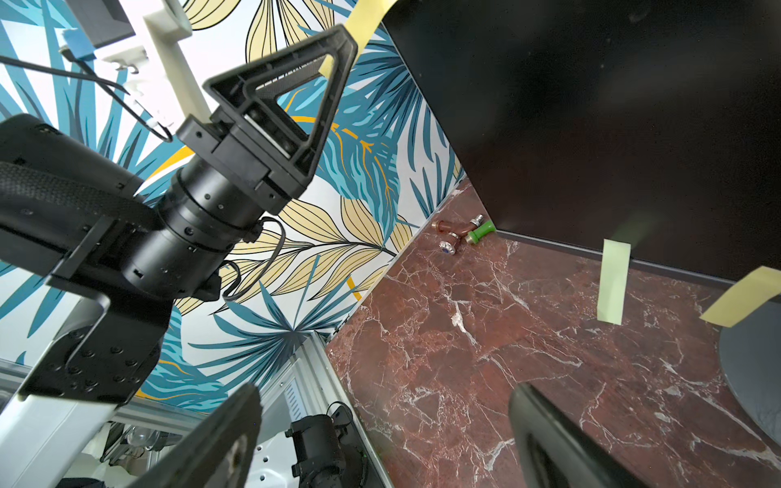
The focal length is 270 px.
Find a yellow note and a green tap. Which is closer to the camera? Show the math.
Yellow note: pixel (614, 273), depth ≈ 25.5 cm
Green tap: pixel (473, 238), depth ≈ 57.9 cm
Comparison: 25.5 < 57.9
Answer: yellow note
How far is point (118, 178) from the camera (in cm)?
17.0
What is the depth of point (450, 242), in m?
0.59
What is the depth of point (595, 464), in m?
0.06
